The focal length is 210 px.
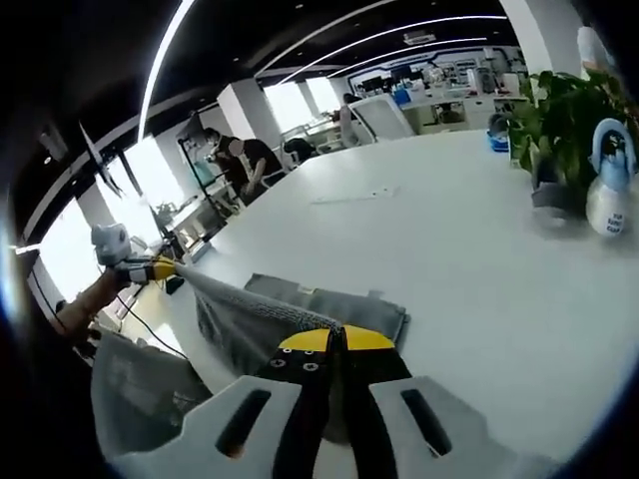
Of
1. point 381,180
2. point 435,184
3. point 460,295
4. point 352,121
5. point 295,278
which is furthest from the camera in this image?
point 352,121

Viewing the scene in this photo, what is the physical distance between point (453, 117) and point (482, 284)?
206.75 inches

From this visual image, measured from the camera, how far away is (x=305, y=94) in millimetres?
5266

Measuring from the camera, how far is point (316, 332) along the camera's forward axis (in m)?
0.098

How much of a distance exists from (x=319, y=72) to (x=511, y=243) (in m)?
7.220

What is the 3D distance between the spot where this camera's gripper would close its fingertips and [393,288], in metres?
0.189

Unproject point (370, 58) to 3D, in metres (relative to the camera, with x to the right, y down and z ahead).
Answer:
(1.276, -5.486, 4.858)

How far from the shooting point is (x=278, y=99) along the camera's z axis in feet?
15.358

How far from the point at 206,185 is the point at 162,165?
9.900 feet

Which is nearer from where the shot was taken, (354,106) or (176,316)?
(176,316)

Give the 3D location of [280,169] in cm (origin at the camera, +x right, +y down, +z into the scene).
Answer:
(-57.3, -72.9, 229.3)

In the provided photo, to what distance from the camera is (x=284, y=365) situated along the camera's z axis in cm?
6.6

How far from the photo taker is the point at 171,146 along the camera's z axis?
345.8cm

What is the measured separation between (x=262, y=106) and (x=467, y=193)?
4.871 meters

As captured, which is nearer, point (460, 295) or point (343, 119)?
point (460, 295)

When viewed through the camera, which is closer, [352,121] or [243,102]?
[352,121]

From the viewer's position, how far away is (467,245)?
0.293 metres

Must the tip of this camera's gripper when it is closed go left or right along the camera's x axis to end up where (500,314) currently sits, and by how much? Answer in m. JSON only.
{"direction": "right", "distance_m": 0.199}

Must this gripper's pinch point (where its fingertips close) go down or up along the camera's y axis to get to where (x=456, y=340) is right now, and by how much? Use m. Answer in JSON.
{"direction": "down", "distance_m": 0.071}

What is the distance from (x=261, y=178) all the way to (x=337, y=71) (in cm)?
583.1

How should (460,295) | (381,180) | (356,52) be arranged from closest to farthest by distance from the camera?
1. (460,295)
2. (381,180)
3. (356,52)

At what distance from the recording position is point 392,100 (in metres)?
0.916

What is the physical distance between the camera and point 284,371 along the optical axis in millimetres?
62

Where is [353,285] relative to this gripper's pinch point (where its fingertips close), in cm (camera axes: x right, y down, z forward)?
(2.7, 3.0, 20.4)

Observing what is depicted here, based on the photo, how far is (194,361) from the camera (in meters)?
0.297

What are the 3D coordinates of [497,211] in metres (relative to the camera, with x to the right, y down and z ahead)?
(0.327, -0.043, 0.316)

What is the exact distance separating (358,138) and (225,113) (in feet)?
11.894
